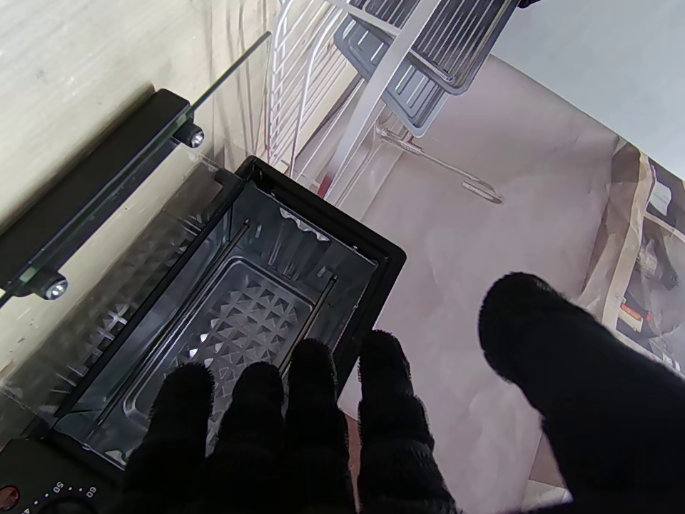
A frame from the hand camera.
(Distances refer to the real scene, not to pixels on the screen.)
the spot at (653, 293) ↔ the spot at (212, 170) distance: 34.2 inches.
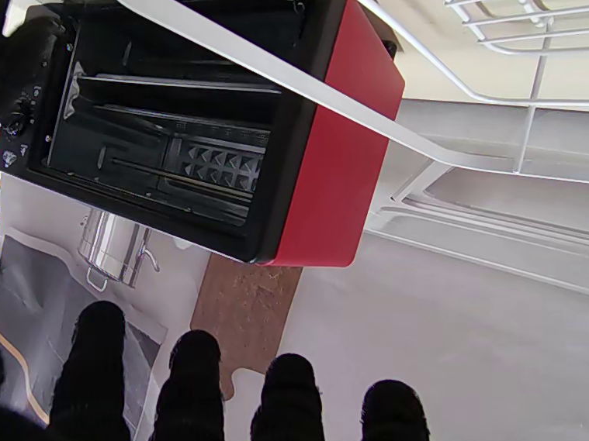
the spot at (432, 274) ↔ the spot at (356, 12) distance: 13.2 inches.
